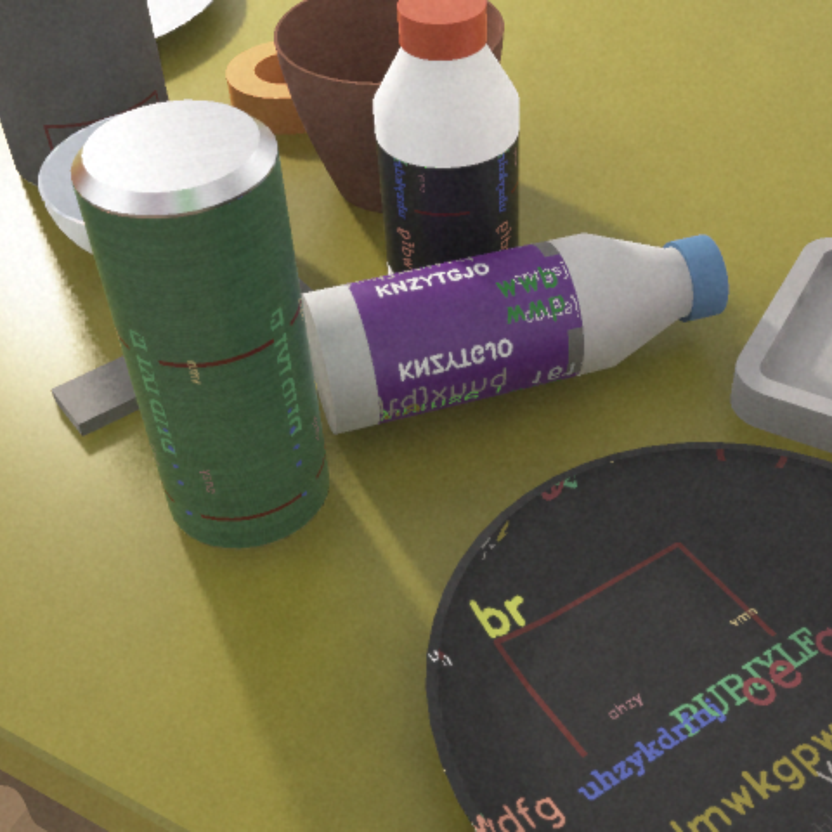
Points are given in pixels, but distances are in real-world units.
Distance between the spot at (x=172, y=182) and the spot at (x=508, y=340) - 5.5 in
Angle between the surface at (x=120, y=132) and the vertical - 90 degrees
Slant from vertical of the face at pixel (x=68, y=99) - 0 degrees
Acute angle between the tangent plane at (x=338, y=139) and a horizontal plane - 76 degrees
